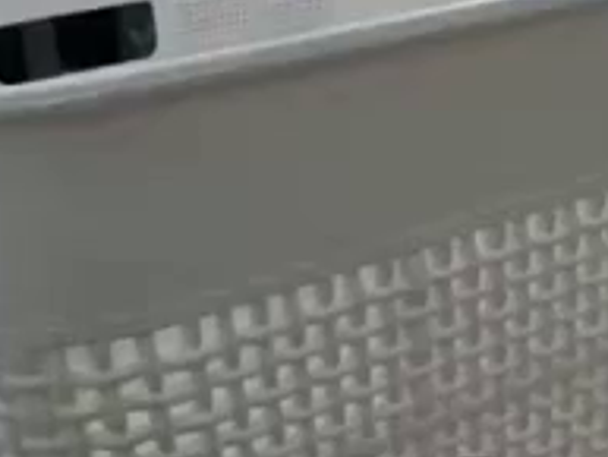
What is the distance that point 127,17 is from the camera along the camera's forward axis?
0.485 m

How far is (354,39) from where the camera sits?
10.0 centimetres

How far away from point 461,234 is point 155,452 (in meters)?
0.041

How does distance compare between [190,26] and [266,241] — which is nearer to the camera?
[266,241]

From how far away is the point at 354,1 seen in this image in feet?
1.684

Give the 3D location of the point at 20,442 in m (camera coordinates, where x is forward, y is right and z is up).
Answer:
(0.100, -0.029, -0.022)

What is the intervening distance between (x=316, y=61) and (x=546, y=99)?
30 millimetres

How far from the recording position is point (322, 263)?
0.356 feet

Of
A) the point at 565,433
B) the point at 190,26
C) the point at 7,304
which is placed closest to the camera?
the point at 7,304

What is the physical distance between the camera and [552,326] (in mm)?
128

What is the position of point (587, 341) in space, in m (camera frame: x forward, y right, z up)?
(0.132, 0.035, -0.015)

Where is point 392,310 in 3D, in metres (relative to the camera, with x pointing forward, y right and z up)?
(0.115, 0.010, -0.009)

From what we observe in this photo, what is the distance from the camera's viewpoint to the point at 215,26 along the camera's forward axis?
1.636 ft

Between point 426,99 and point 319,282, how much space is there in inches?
0.85

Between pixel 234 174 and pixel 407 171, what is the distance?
0.068 ft

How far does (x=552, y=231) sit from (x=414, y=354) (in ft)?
0.072

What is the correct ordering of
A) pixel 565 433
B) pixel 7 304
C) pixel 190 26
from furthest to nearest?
pixel 190 26 → pixel 565 433 → pixel 7 304

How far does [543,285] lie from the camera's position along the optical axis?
125mm

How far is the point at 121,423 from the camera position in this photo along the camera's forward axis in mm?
102

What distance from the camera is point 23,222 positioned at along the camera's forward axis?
0.296ft

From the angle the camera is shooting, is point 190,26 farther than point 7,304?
Yes
